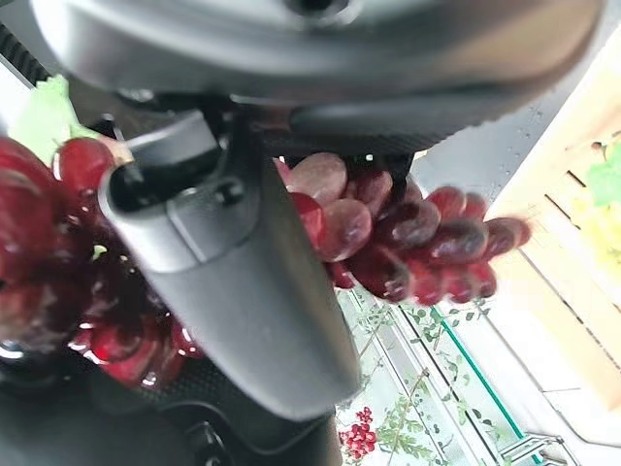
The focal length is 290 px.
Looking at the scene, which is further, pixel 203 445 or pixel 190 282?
pixel 203 445

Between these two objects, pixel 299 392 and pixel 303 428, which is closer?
pixel 299 392

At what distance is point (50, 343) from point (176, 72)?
0.09m

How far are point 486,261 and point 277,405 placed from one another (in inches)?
3.58

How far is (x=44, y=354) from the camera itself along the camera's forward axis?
0.286ft

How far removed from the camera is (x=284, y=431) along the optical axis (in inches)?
3.86

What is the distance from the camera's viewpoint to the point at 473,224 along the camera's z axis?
0.10 m

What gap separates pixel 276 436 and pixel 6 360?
0.271 feet

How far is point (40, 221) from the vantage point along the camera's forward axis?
0.293 feet

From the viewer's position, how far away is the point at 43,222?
0.09 metres

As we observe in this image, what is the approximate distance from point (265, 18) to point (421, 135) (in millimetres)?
52

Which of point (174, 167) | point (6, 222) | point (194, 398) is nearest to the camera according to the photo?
point (174, 167)

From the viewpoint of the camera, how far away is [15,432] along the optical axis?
0.07 meters

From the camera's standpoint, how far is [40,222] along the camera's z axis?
0.293ft

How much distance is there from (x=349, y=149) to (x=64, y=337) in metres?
0.11

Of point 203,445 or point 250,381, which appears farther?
point 203,445

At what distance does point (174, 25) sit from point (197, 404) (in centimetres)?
11.5

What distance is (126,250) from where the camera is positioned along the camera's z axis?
11.6 centimetres

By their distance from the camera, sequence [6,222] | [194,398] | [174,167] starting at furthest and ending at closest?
[194,398] > [6,222] > [174,167]

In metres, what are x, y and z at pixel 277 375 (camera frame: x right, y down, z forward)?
(-0.007, 0.029, 0.064)

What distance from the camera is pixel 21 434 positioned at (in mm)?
72

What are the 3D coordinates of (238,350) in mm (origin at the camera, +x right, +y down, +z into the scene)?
(-15, 23, 61)

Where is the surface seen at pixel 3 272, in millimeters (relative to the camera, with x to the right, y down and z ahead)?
(-87, 9, 82)
